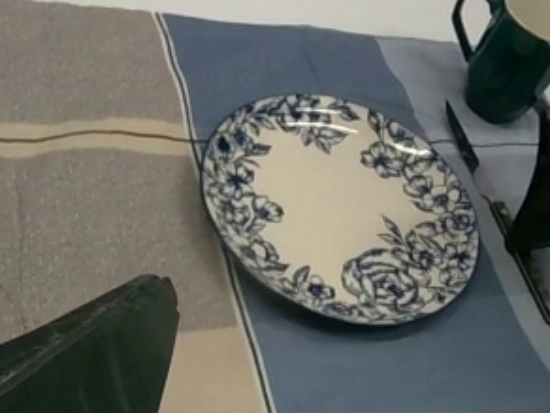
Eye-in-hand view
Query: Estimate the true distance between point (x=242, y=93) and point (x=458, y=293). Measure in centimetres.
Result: 23.7 centimetres
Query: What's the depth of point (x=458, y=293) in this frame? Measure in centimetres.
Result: 51.1 centimetres
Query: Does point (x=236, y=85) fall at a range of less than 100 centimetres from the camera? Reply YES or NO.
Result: YES
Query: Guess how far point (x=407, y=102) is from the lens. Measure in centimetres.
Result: 66.3 centimetres
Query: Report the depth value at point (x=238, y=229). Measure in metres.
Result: 0.510 metres
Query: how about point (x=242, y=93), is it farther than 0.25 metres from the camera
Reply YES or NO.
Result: YES
